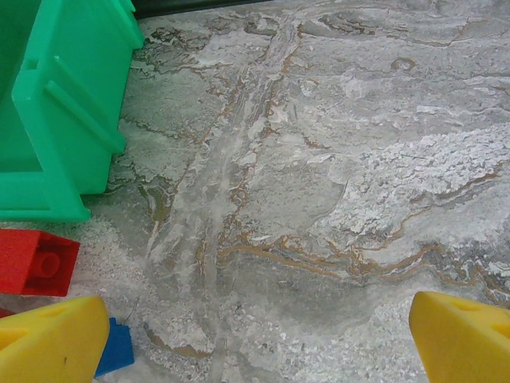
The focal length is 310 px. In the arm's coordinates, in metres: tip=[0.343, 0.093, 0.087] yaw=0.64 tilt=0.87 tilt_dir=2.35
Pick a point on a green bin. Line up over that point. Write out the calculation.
Green bin: pixel (64, 104)
Spot straight below the gripper: (281, 317)
Gap right in the picture ≈ -0.094 m
Gap up in the picture ≈ 0.093 m
Picture right, in the arm's axes = (cos(yaw), sin(yaw)) = (cos(0.64), sin(0.64)) = (0.802, 0.597)
Picture up, in the arm's axes = (-sin(yaw), cos(yaw)) = (-0.597, 0.802)
Move = gap right * picture right + gap up * picture up = -0.094 * (0.802, 0.597) + 0.093 * (-0.597, 0.802) = (-0.131, 0.018) m
Target = tip + move = (0.343, 0.093) + (-0.131, 0.018) = (0.212, 0.111) m
Distance to move = sqrt((-0.131)^2 + 0.018^2) = 0.132 m
Lined up already (within 0.02 m)? 0.132 >= 0.02, so no
